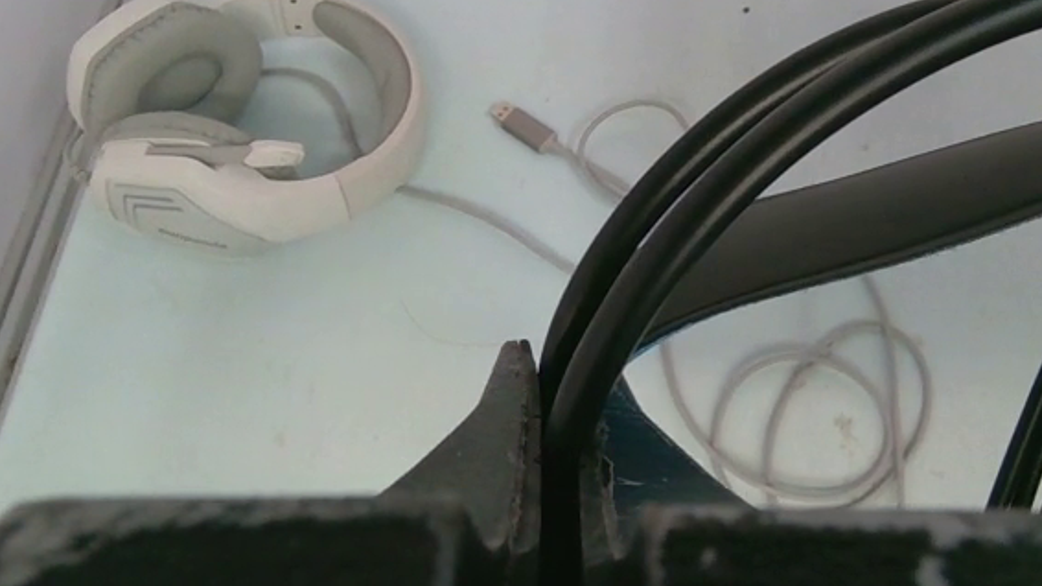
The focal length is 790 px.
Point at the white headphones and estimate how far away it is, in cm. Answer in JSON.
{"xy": [194, 183], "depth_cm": 43.1}
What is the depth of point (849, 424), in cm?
45.5
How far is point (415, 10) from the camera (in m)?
0.580
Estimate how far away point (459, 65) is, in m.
0.561
